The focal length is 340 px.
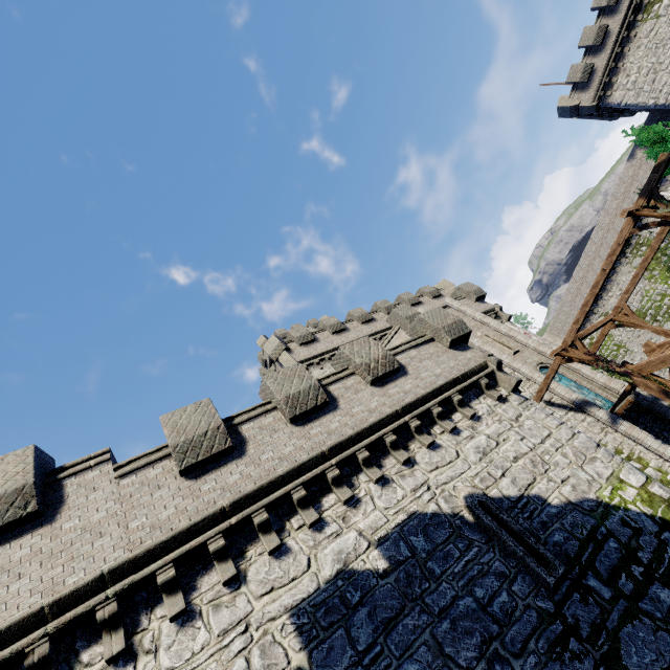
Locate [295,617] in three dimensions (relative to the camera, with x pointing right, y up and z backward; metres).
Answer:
(-0.75, -5.39, -6.39)

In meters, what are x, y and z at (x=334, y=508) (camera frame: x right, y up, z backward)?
(-0.01, -4.22, -8.16)

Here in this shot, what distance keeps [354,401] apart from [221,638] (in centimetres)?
619

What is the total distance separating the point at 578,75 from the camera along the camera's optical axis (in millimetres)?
30516

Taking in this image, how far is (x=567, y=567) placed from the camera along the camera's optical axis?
727 centimetres

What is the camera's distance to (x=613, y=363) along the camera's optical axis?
1395 centimetres

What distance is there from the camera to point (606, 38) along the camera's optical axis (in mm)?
28703

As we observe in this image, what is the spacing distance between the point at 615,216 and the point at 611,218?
30 centimetres

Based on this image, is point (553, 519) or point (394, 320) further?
point (394, 320)

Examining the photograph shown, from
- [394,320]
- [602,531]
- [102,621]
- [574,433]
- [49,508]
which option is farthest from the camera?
[394,320]

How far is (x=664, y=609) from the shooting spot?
6746 mm

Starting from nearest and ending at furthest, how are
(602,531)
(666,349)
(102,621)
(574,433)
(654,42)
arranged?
(102,621) → (602,531) → (574,433) → (666,349) → (654,42)

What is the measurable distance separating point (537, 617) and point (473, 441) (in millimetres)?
4194

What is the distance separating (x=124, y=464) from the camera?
8383 millimetres

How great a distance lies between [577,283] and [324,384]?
132 feet

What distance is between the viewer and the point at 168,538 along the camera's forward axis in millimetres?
6941

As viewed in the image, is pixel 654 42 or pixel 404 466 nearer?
pixel 404 466

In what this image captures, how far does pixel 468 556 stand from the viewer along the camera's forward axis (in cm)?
741

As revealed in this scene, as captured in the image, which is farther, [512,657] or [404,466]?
[404,466]

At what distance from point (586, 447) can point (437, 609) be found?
682 centimetres

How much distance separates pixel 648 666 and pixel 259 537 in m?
7.63

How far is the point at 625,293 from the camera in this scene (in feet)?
57.9

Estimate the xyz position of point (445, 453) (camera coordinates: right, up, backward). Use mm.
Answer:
(3171, -3411, -9617)
